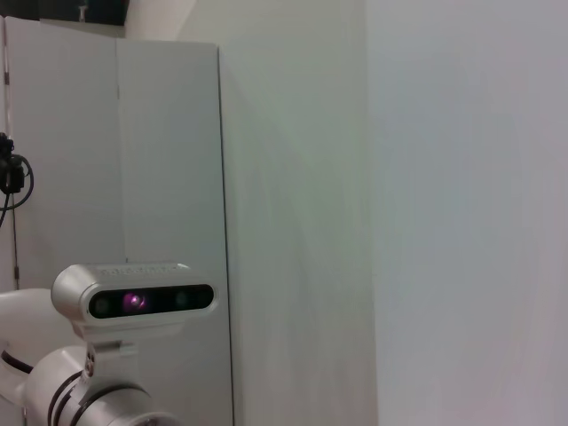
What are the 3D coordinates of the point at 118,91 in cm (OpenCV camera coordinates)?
(-59.3, -42.5, 187.3)

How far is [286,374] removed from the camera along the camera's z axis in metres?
1.544

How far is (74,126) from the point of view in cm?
182.8

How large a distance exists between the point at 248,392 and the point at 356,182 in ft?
3.494

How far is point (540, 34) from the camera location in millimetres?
536

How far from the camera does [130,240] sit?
1936 mm

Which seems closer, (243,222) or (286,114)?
(286,114)

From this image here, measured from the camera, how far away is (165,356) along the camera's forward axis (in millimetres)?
2023

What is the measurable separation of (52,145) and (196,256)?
62.2cm

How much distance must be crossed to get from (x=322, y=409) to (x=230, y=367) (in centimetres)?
82.7

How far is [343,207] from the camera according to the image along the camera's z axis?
118.2 centimetres

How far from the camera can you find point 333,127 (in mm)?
1206

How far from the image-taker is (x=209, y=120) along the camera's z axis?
6.478 ft

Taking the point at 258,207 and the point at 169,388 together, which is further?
the point at 169,388

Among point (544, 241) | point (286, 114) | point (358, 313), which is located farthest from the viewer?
point (286, 114)

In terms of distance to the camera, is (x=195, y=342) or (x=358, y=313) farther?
(x=195, y=342)

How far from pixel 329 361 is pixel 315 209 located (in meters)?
0.363

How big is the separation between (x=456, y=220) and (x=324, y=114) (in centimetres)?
64.8

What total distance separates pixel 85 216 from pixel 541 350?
164.4 centimetres

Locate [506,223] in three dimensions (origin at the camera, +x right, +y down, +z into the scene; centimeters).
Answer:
(23.2, 0.9, 58.2)

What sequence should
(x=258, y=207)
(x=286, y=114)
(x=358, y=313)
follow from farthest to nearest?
1. (x=258, y=207)
2. (x=286, y=114)
3. (x=358, y=313)

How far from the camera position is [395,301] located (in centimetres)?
78.8

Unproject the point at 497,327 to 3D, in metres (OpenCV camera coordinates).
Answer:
(0.229, 0.125, 0.597)
